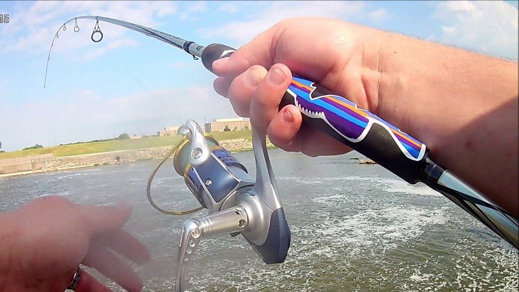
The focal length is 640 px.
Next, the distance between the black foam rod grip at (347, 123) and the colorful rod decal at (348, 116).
around 0.006 m

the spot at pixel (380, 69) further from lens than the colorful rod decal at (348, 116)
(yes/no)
yes

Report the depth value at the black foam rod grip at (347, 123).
around 0.595 m

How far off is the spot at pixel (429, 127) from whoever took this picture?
around 0.653 m

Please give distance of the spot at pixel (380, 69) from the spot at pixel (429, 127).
around 0.121 m

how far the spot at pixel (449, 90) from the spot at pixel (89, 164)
around 0.367 m

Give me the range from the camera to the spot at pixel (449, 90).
around 0.642 m

